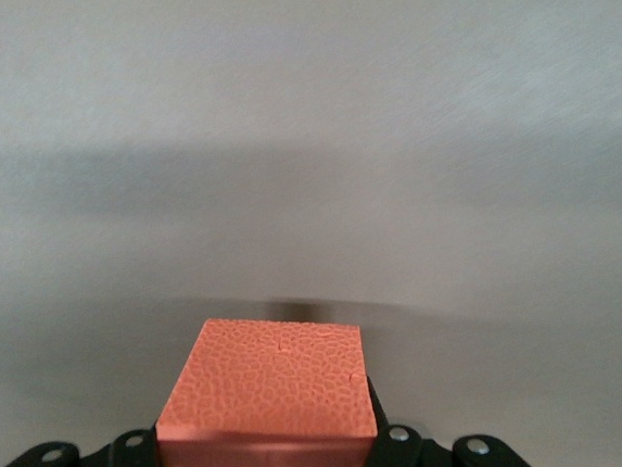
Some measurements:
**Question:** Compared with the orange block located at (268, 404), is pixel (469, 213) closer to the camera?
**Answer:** No.

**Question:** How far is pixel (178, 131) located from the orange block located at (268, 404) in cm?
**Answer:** 13.1

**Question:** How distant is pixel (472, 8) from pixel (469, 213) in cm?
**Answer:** 8.5

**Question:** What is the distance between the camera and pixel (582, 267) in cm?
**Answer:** 19.0

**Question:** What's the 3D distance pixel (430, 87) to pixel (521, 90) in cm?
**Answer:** 3.7

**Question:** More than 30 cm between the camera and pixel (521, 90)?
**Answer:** No.

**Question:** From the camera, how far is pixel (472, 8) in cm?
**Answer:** 17.1

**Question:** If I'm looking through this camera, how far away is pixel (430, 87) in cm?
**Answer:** 17.9

